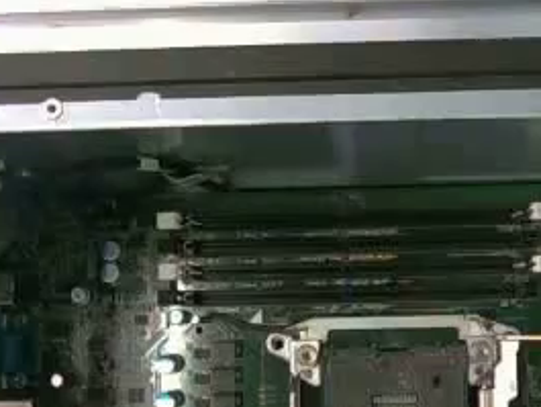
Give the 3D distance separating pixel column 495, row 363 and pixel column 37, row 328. Approximately 18.8 centimetres.
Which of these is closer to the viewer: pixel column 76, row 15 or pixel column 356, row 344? Pixel column 356, row 344.
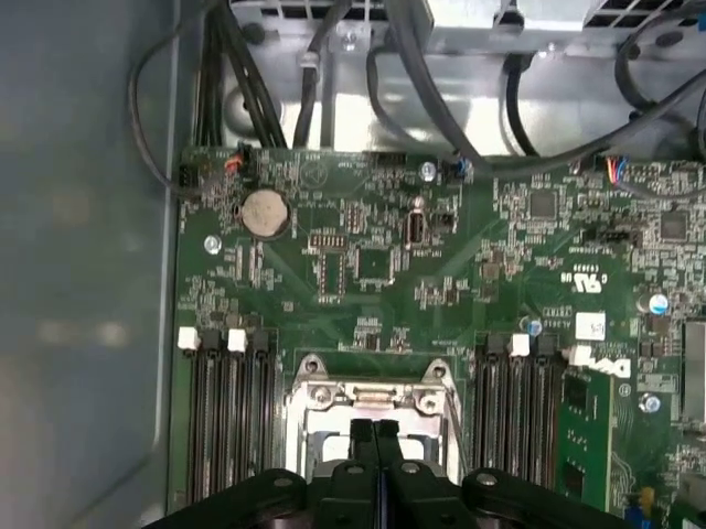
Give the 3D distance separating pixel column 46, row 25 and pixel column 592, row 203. Approximately 20.6 centimetres.
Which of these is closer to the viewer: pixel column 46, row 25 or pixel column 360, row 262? Pixel column 46, row 25.
